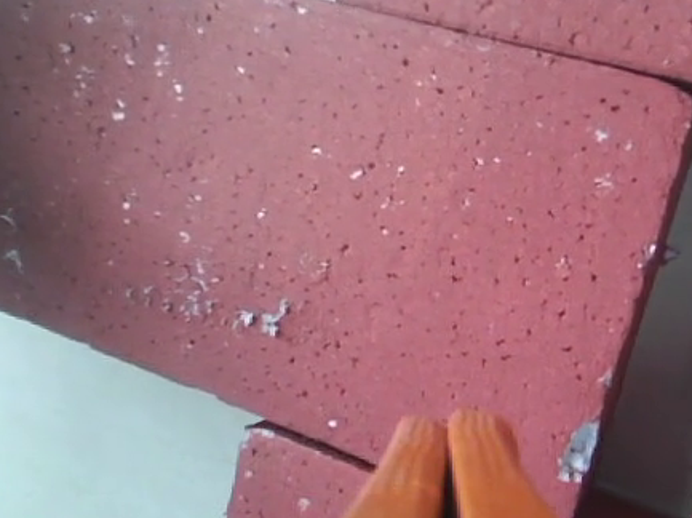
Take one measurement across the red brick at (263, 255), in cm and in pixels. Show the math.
True size ≈ 11.7 cm
Opposite edges: (223, 396), (334, 6)
Size in the image = sqrt((334 - 223)^2 + (396 - 6)^2) = 405 px
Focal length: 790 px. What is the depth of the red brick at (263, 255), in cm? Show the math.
Distance from the camera = focal length * true size / size in the image = 790 * 11.7 / 405 = 22.8 cm
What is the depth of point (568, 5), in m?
0.20
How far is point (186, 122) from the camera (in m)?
0.23
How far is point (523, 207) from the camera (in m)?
0.20
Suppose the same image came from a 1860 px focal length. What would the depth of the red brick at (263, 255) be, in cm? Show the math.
Distance from the camera = focal length * true size / size in the image = 1860 * 11.7 / 405 = 53.7 cm
